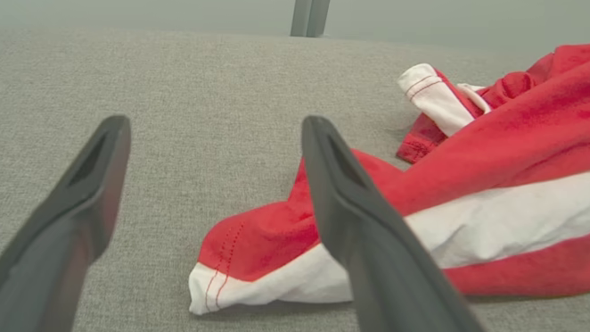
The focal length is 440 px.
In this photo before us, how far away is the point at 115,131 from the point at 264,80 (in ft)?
1.034

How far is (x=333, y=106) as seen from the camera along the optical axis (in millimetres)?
377

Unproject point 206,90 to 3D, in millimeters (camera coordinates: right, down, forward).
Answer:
(-75, -65, 368)

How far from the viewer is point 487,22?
919 mm

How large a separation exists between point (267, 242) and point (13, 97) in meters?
0.252

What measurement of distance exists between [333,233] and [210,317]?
15.4 cm

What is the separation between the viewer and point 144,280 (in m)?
0.225

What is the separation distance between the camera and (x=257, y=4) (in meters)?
0.798

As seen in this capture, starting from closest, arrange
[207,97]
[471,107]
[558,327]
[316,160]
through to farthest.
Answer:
[316,160], [558,327], [471,107], [207,97]

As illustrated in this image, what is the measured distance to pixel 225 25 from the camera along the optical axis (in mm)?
807

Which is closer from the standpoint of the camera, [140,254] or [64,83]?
[140,254]

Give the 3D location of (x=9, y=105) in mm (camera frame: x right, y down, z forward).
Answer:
(-226, -45, 307)

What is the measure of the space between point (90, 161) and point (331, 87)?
33.5cm

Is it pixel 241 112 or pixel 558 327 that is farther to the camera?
pixel 241 112

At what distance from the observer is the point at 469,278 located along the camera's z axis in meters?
0.249

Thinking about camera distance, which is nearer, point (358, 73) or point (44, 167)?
point (44, 167)

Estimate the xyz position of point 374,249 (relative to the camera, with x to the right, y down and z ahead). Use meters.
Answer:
(0.013, 0.014, 0.080)

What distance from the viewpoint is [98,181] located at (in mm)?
78

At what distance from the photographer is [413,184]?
24.6 centimetres

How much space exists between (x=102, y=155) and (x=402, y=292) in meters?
0.059

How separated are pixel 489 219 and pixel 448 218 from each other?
25mm

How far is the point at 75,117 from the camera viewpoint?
308 mm

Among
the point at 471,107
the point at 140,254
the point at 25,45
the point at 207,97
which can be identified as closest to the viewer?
the point at 140,254
